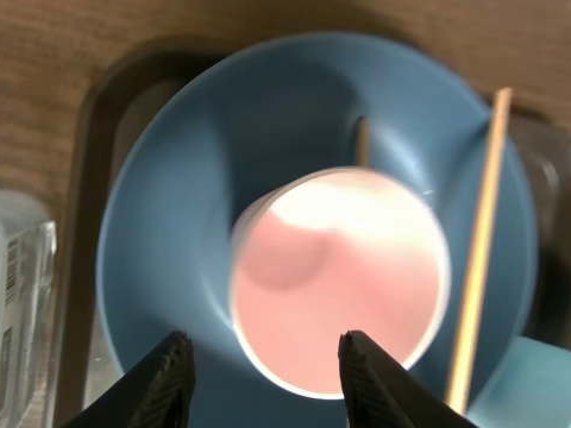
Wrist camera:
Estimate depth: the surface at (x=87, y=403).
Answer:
About 0.190m
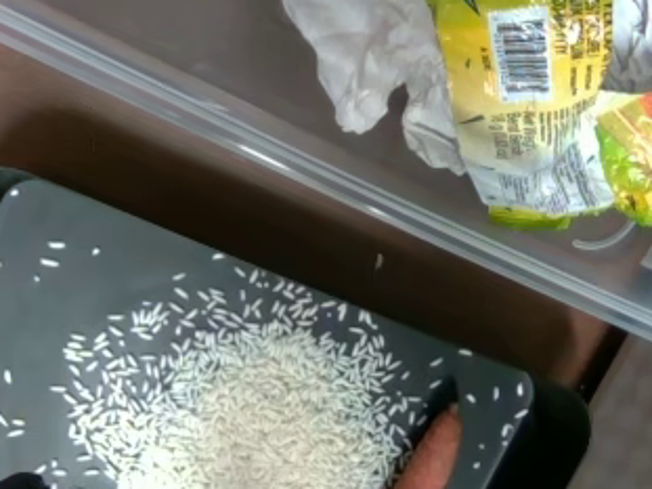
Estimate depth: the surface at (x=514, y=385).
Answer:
About 0.317m
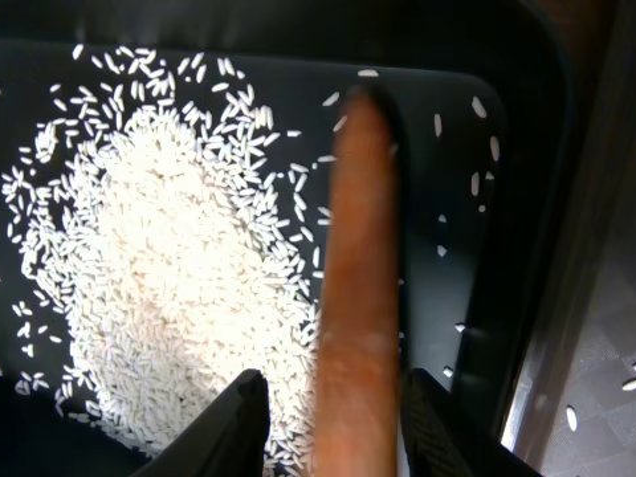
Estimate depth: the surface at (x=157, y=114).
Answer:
About 0.160m
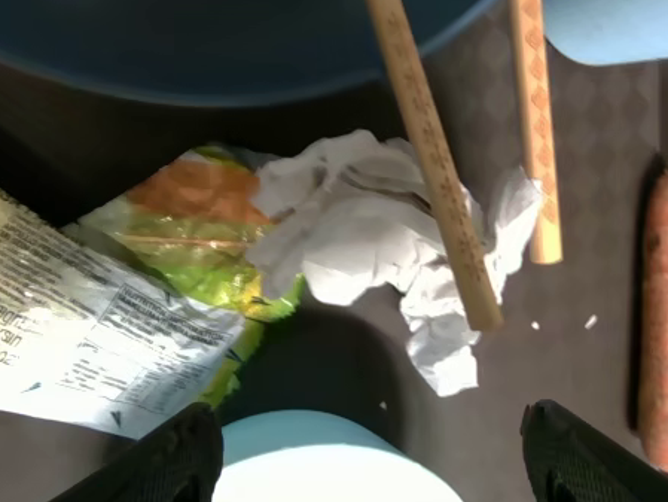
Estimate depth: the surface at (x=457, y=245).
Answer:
About 0.102m
